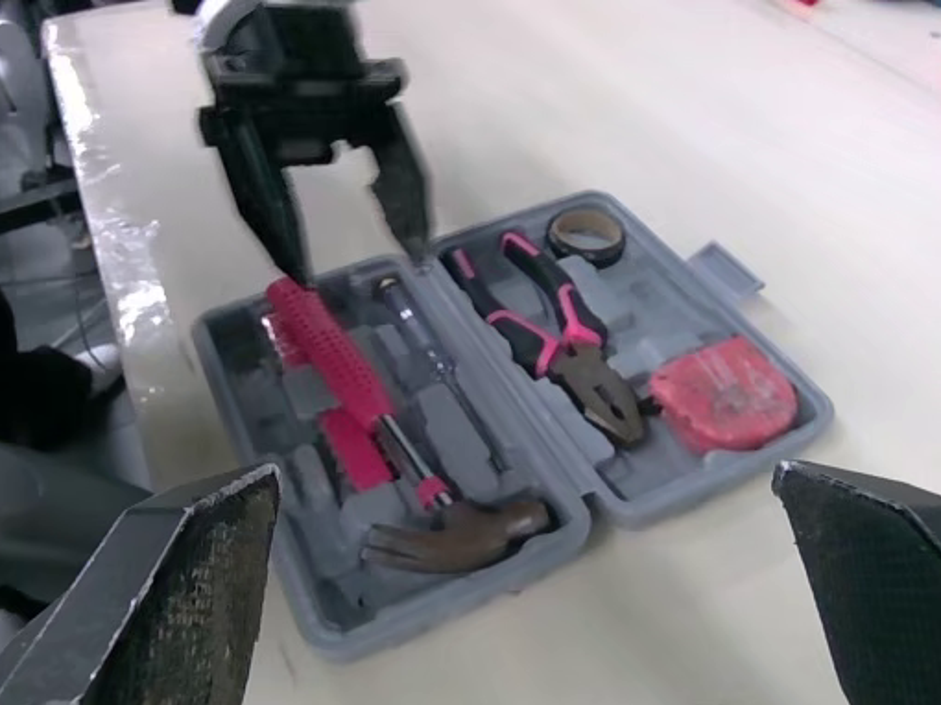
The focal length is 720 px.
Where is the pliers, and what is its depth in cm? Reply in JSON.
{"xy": [561, 351], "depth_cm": 33.6}
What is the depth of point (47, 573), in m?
0.421
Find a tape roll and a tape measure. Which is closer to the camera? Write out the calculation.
Tape roll: pixel (587, 231), depth ≈ 39.3 cm
Tape measure: pixel (720, 394), depth ≈ 31.1 cm
Comparison: 31.1 < 39.3
Closer: tape measure
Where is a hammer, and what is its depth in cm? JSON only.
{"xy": [334, 357], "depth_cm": 33.4}
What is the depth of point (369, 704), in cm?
25.6
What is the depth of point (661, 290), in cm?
36.5
